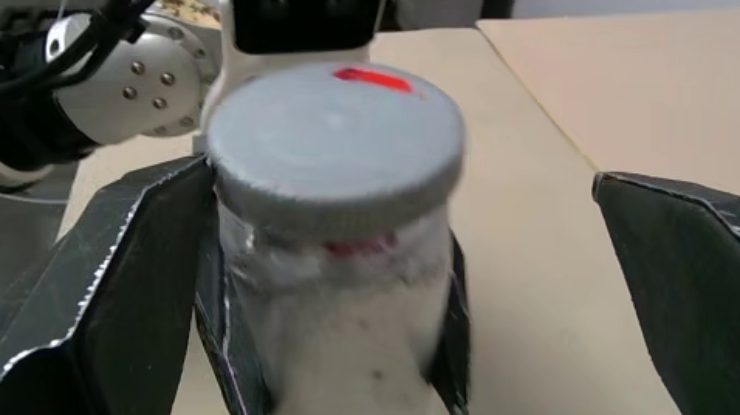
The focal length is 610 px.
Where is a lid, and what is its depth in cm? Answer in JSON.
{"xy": [330, 152], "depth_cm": 9.6}
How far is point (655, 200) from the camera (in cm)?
8.6
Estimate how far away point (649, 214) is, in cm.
8.7
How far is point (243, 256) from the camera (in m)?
0.099
